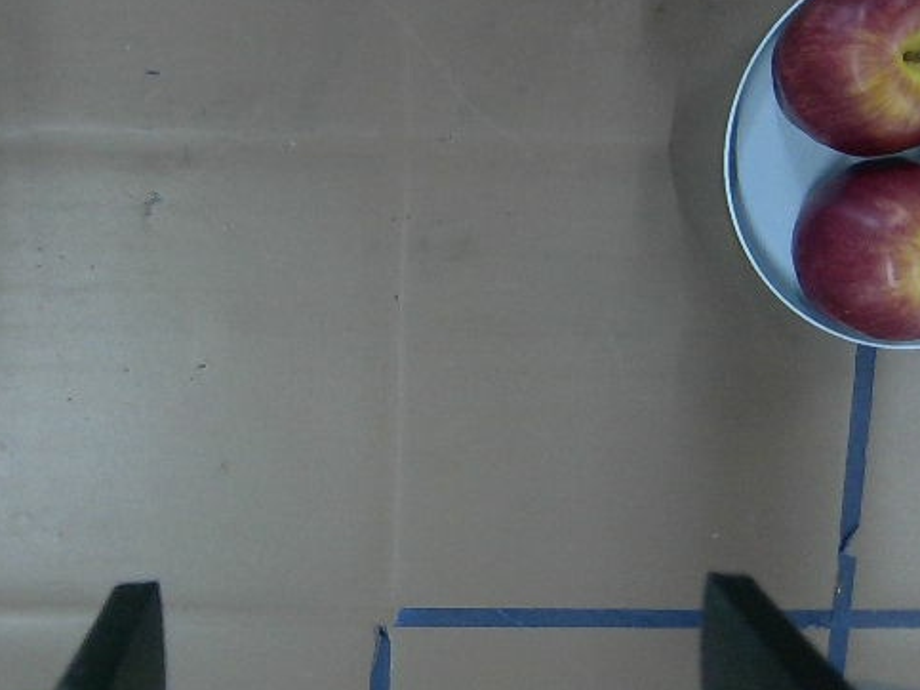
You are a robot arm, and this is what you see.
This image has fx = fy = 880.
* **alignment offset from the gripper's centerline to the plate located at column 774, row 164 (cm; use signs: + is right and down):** 18, -9
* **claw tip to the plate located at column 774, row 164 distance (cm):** 33
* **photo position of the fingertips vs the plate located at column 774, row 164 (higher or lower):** lower
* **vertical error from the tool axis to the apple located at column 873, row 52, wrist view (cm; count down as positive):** -13
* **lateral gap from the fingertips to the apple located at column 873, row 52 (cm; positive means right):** 19
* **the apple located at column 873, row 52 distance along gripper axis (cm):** 21
